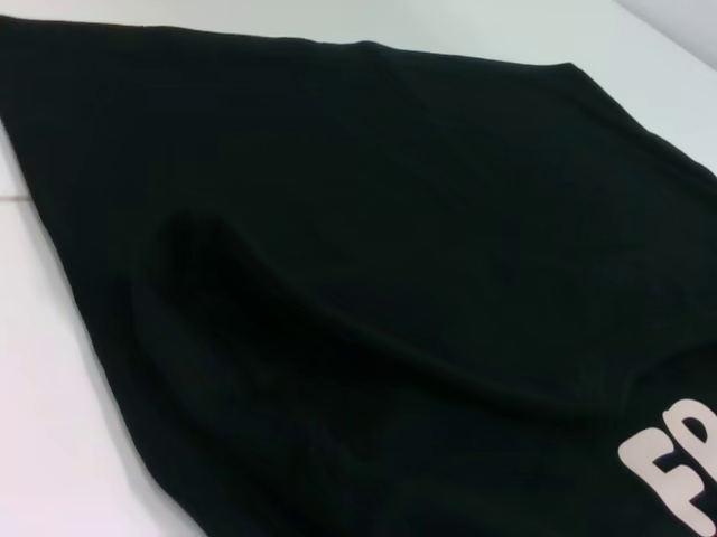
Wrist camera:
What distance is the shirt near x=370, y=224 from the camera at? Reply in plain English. The z-distance from the camera to the shirt near x=370, y=224 is 13.5 inches.
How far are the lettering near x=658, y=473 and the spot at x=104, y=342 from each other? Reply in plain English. The distance of the lettering near x=658, y=473 from the spot at x=104, y=342 is about 8.6 inches.
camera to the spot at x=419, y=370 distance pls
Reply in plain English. The depth at the spot at x=419, y=370 is 10.5 inches.
